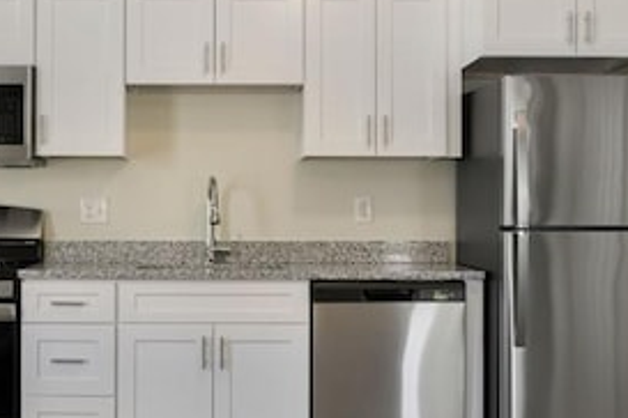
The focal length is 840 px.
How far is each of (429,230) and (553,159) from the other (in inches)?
35.0

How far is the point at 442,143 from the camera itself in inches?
149

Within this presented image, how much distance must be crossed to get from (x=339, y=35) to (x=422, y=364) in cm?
145

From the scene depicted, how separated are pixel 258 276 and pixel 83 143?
99cm

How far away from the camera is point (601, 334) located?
339 centimetres

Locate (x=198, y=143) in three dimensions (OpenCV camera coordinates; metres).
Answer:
(-0.55, -0.31, 3.95)

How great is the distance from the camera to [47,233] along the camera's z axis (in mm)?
3865

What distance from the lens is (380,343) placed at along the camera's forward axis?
3.43m

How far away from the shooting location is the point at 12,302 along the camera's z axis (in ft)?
10.8

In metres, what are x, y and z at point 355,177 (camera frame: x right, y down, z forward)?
(0.19, -0.15, 4.05)

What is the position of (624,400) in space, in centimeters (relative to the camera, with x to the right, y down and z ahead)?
(118, 74, 341)

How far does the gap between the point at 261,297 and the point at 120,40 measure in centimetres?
128

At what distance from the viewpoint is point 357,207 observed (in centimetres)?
406

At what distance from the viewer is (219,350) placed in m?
3.37

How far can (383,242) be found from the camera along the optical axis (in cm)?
407

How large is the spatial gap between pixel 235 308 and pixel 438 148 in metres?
1.16

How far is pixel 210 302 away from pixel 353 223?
0.96 m

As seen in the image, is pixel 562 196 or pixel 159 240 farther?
pixel 159 240

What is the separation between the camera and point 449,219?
162 inches
